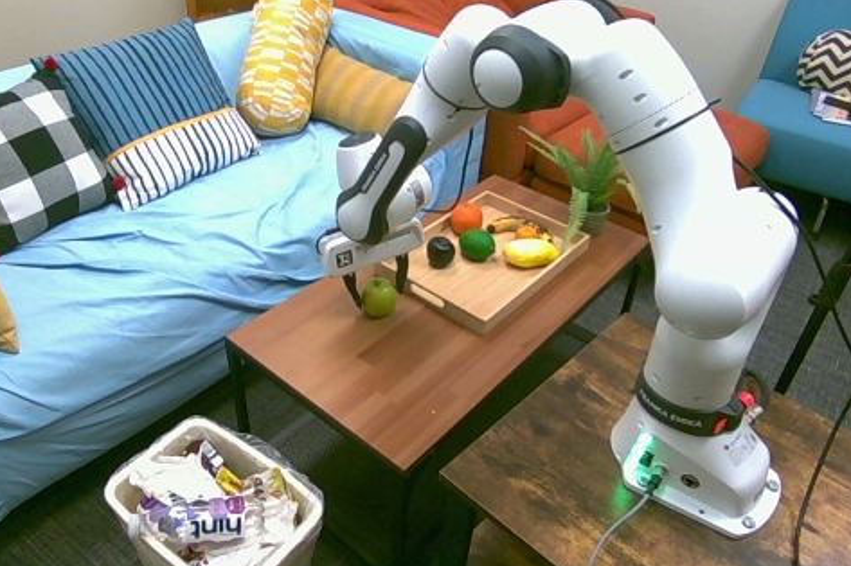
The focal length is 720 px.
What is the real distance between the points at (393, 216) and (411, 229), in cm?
20.9
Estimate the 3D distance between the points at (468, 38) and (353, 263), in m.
0.52
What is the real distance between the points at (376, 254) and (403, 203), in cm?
20.5
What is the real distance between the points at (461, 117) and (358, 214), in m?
0.23
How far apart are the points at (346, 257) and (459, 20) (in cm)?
51.2
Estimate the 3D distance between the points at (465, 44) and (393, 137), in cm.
17.0
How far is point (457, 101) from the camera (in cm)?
97.0
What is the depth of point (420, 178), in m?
1.17
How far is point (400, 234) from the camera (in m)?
1.33
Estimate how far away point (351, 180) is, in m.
1.21
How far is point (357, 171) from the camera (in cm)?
120.2
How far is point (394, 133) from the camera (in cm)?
101.4
